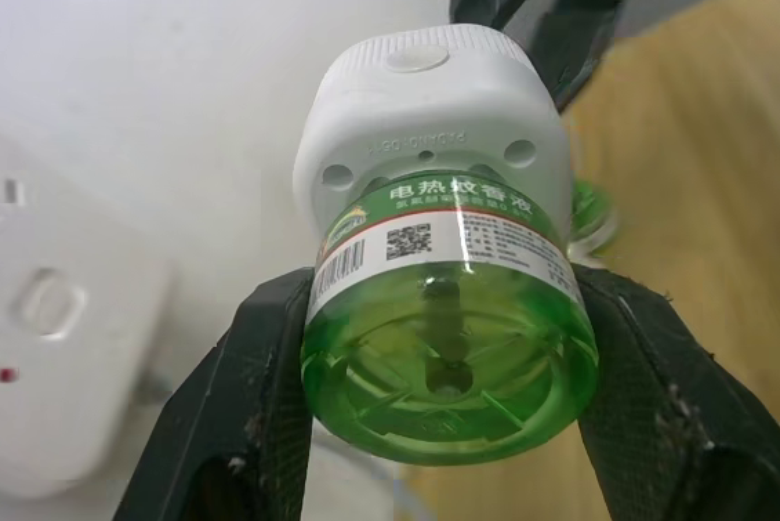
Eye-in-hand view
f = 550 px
For my lab report, what is the width of the green liquid bottle @ (450, 347)? Answer in mm. No need to be exact.
Answer:
37 mm
